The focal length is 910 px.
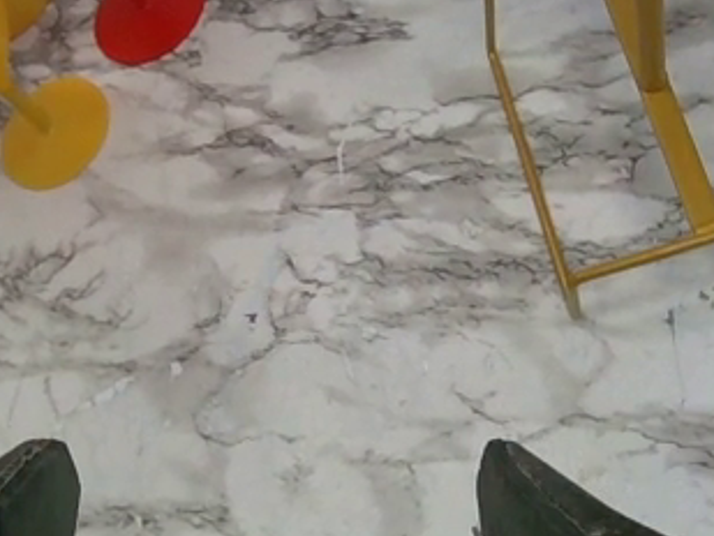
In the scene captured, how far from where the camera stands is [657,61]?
0.37 m

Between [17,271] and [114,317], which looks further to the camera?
[17,271]

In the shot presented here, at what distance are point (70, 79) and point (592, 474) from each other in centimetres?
37.8

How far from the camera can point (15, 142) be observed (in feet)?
1.78

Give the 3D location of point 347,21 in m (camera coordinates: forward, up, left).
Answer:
(0.504, 0.132, 0.006)

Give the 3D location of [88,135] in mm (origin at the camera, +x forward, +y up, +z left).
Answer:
(527, 77, 156)

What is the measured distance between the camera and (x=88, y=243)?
49.9 cm

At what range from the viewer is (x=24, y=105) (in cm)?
50.9

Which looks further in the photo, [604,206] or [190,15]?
[190,15]

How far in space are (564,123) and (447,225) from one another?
0.07 metres

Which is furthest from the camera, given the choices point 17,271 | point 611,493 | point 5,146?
point 5,146

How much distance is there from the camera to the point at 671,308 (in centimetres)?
39.2

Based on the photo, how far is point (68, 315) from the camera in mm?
485

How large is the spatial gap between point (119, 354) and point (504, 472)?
1.203 ft

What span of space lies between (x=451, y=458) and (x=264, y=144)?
19.8 cm

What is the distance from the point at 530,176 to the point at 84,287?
0.794 ft

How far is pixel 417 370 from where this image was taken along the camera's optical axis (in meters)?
0.41

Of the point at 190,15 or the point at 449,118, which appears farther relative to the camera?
the point at 190,15

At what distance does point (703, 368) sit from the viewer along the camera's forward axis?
1.242 ft

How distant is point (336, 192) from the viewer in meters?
0.46

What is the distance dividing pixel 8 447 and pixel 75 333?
0.07 metres

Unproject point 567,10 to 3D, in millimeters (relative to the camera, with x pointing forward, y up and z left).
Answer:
(465, 126, -103)

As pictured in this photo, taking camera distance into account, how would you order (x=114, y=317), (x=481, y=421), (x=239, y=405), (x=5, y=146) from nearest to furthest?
(x=481, y=421), (x=239, y=405), (x=114, y=317), (x=5, y=146)
